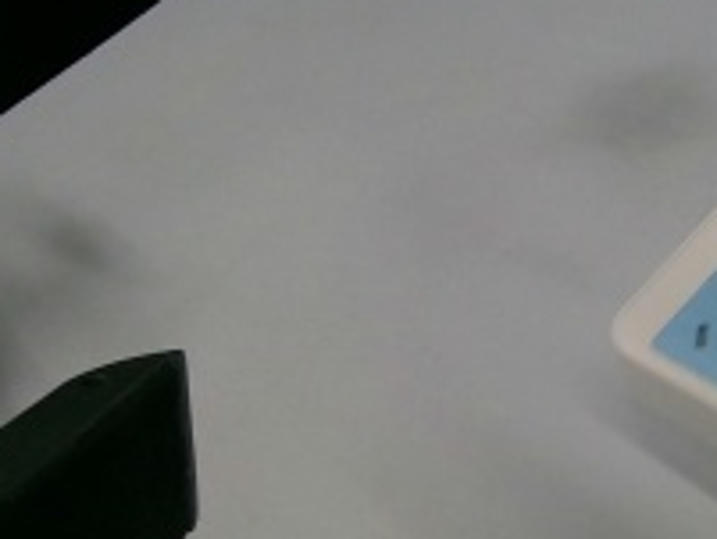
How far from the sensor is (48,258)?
420 millimetres

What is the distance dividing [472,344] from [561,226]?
5.7cm

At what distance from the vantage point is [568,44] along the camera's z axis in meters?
0.349

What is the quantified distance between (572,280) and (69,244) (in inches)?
10.62

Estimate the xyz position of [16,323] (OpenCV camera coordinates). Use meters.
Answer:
(-0.158, 0.026, 0.393)

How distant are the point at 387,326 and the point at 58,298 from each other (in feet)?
0.607

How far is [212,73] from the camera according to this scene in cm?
48.3

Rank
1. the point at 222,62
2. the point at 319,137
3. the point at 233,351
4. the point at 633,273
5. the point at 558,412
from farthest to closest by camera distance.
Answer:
the point at 222,62 > the point at 319,137 > the point at 233,351 > the point at 633,273 > the point at 558,412

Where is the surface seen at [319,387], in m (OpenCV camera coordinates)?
(-0.013, 0.042, 0.280)

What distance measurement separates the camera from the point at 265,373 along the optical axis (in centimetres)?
29.7

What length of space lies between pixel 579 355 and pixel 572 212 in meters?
0.065

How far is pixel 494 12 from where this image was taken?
0.394 meters

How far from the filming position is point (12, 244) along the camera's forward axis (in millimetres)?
444

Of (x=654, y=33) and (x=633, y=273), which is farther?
(x=654, y=33)

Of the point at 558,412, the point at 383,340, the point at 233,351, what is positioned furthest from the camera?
the point at 233,351

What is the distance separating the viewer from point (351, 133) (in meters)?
0.377

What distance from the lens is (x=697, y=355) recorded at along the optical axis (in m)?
0.188

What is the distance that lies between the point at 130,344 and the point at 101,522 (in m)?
0.275

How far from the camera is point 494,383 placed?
0.808 ft

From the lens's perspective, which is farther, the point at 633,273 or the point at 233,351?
the point at 233,351

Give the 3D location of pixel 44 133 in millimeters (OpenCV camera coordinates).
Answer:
(-190, -83, 521)

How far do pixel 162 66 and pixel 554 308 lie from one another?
34.9 centimetres

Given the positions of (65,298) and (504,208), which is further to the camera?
(65,298)
